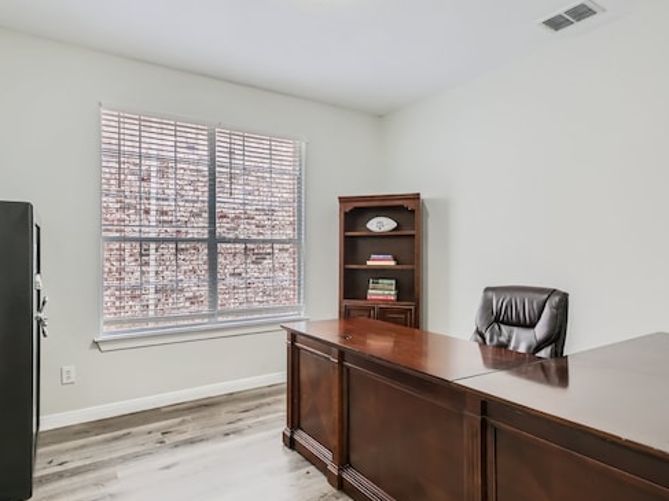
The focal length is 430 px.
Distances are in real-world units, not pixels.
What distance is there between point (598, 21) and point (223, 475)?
3.51m

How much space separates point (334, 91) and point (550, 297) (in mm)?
2551

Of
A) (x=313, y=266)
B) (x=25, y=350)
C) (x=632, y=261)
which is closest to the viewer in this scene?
(x=25, y=350)

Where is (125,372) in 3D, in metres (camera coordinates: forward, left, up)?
(3.11, 1.56, -0.91)

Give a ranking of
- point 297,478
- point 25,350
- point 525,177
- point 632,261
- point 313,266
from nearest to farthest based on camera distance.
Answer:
point 25,350, point 297,478, point 632,261, point 525,177, point 313,266

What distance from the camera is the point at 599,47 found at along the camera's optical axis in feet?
9.46

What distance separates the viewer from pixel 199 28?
106 inches

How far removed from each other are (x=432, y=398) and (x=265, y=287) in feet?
7.98

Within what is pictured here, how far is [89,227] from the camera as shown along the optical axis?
2.96 metres

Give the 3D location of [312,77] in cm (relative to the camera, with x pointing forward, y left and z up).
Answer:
(355, 19, 146)

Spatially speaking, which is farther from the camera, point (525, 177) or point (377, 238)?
point (377, 238)

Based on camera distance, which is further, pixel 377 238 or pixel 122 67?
pixel 377 238

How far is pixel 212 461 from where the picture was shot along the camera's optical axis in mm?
2443

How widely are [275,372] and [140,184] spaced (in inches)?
78.9

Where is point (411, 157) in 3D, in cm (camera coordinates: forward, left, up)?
(431, -75, 93)

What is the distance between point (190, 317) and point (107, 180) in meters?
1.24

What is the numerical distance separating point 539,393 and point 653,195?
1.96m

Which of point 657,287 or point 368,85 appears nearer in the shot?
point 657,287

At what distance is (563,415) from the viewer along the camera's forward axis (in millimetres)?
1193

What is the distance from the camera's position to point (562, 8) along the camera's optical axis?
2.62m

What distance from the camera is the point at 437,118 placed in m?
4.03

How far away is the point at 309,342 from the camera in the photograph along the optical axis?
2450 mm

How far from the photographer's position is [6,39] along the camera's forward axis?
2.62m
